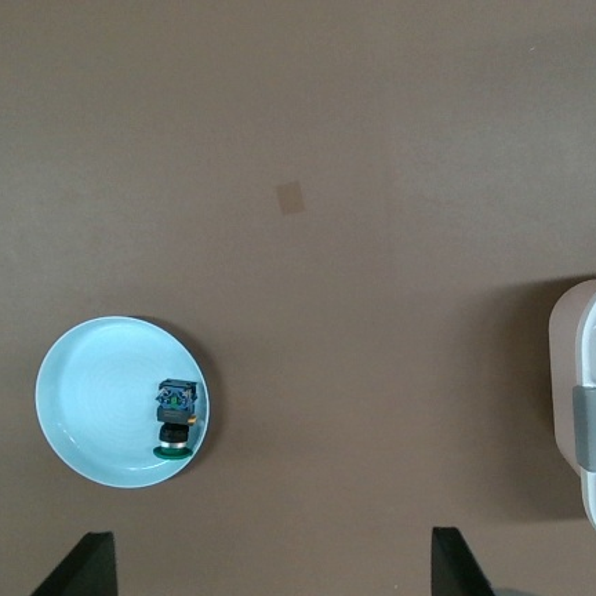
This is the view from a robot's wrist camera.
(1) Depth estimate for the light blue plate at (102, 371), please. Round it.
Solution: roughly 0.57 m
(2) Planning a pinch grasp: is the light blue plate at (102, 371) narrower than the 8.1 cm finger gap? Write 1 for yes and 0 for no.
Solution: 0
